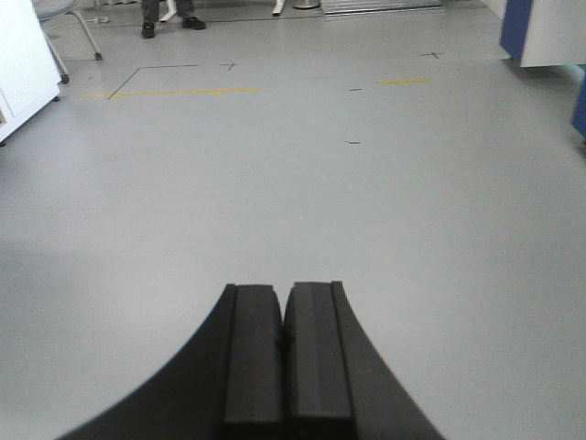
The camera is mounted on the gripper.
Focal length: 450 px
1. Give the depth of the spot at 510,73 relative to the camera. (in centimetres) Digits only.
253.1
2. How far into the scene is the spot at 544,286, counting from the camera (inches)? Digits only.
50.4
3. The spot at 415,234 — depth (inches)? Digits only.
59.1
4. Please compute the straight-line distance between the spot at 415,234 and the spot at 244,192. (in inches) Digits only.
26.4
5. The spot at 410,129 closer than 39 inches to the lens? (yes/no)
no
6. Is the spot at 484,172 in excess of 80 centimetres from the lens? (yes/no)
yes
